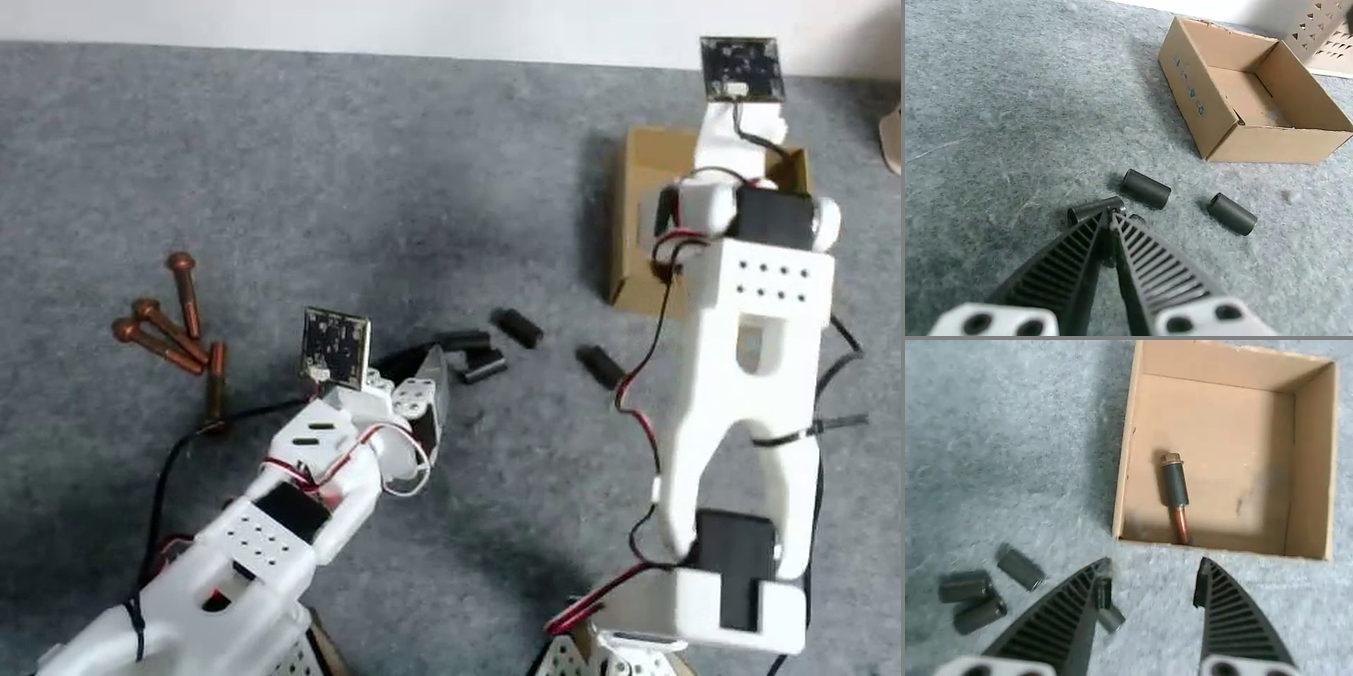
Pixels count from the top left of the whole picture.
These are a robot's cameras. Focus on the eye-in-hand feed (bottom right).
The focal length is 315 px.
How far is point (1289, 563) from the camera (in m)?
0.267
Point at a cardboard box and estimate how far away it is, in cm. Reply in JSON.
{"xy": [1227, 480], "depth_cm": 27.2}
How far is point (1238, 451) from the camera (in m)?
0.276
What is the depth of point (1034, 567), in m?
0.256
